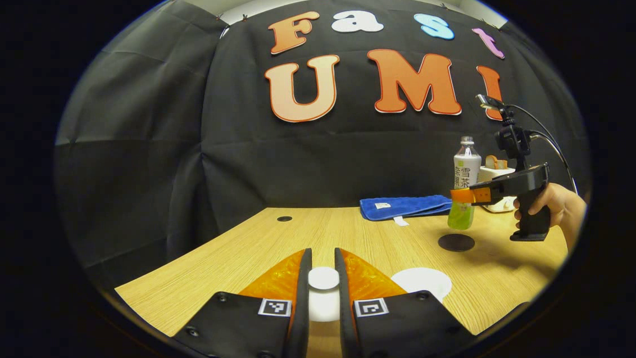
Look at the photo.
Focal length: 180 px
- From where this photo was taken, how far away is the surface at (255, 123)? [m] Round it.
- Estimated at 0.70m.
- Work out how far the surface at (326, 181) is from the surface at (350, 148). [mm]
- Around 179mm, point to point.
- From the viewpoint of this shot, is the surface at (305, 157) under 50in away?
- yes
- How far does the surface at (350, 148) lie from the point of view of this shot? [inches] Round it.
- Approximately 26in.
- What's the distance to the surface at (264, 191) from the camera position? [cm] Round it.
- That's 77cm.
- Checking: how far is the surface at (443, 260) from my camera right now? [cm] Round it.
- Somewhere near 26cm.
